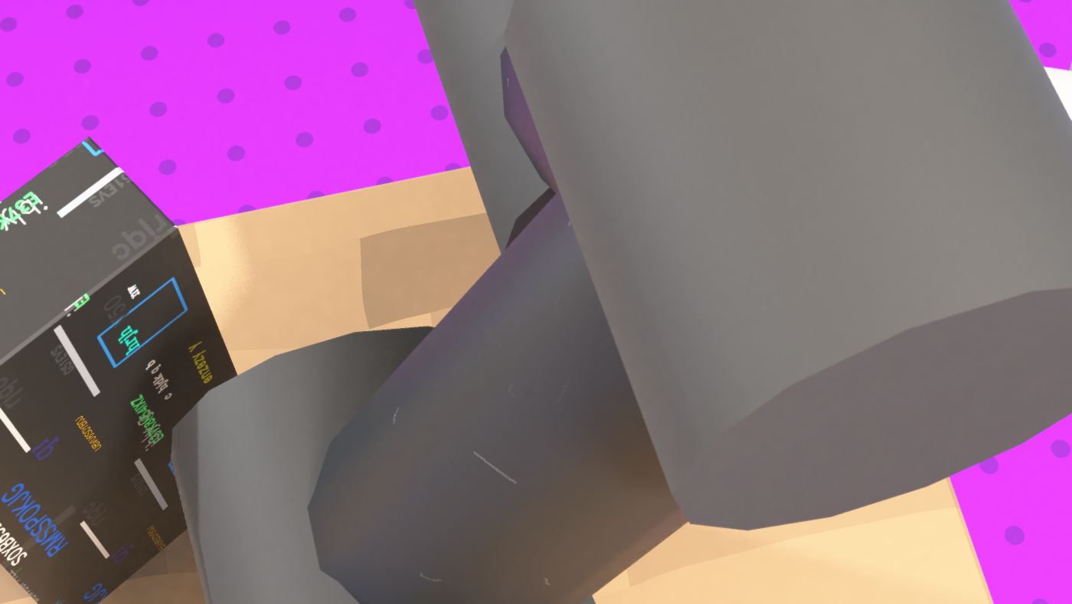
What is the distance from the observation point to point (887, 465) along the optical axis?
33.4 centimetres

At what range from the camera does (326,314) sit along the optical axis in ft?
2.07

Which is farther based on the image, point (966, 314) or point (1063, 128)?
point (1063, 128)

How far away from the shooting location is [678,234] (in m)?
0.30

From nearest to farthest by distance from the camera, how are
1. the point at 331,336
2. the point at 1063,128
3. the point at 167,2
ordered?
the point at 1063,128, the point at 331,336, the point at 167,2

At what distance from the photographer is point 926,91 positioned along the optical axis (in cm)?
29.0

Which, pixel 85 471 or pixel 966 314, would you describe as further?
pixel 85 471

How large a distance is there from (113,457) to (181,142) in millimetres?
964

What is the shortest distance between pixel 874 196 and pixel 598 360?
0.07 meters

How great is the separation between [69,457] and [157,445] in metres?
0.04

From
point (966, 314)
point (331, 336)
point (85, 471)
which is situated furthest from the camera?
point (331, 336)

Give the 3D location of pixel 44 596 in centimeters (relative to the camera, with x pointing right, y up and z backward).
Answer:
(-15.2, -9.1, -55.2)

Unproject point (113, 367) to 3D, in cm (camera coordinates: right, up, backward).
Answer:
(-11.5, -1.8, -48.2)

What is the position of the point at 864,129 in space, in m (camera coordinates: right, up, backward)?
(0.053, 0.028, -0.287)

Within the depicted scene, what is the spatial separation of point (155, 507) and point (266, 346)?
3.26 inches

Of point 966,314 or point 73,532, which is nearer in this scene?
point 966,314

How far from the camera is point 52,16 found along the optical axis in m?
1.51

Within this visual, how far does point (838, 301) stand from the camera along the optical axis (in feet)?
0.91

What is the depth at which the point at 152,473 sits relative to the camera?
547 mm

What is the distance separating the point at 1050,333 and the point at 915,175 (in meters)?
0.04

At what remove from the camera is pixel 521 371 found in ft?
1.16

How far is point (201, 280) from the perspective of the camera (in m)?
0.64

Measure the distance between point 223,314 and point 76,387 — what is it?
0.16 meters
